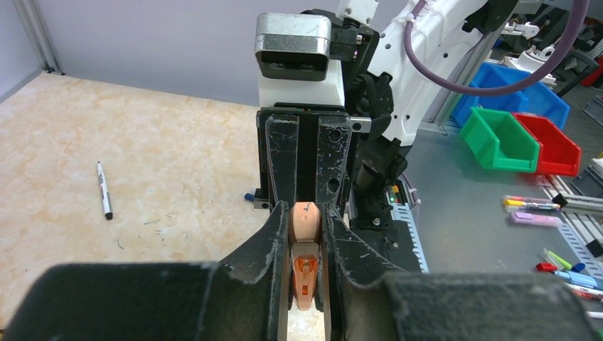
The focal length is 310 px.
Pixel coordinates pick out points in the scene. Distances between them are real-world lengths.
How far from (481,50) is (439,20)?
48.0cm

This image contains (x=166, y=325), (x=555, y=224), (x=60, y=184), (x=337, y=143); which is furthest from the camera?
(x=555, y=224)

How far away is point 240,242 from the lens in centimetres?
49.3

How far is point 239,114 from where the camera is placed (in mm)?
737

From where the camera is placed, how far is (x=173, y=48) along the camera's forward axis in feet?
2.412

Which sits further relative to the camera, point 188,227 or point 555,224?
point 555,224

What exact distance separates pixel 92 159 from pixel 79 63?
0.371 meters

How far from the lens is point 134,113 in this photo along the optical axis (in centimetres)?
66.5

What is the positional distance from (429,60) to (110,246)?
0.529 meters

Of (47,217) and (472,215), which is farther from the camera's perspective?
(472,215)

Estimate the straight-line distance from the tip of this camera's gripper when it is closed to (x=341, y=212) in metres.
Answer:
0.092

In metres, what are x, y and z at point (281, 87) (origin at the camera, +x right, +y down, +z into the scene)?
(-0.017, -0.055, 0.205)

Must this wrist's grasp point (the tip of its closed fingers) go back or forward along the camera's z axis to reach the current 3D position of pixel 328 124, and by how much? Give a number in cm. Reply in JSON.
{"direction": "forward", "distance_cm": 4.5}

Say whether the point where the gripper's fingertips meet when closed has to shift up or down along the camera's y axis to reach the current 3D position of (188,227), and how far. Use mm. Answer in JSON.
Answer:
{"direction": "down", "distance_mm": 73}

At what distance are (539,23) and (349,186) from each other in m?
1.340

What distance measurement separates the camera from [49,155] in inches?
21.32

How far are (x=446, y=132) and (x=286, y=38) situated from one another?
2.616 feet

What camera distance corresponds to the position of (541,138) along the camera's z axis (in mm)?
836

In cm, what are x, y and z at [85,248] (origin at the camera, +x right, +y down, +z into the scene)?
(-31.7, 11.2, 43.6)

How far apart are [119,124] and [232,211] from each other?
322mm

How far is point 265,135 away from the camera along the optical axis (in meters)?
0.200

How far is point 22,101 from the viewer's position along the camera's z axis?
623 millimetres

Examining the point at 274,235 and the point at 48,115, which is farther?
the point at 48,115

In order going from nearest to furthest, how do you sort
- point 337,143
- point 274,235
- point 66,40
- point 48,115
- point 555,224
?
point 274,235
point 337,143
point 48,115
point 555,224
point 66,40

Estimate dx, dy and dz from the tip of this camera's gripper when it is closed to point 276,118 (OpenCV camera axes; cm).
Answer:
(-1.9, -5.2, 4.7)

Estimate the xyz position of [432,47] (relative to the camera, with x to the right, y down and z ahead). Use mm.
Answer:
(150, -146, 362)

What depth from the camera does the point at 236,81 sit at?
0.795 meters
